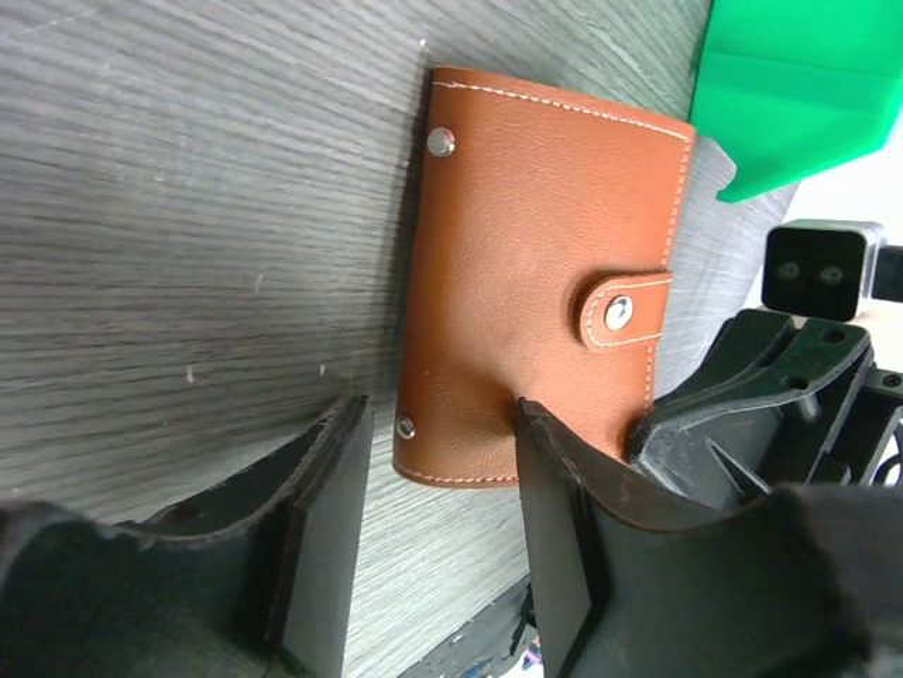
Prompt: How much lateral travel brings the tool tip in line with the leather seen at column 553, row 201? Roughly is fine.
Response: right by 3cm

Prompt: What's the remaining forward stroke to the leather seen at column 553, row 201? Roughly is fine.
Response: 3cm

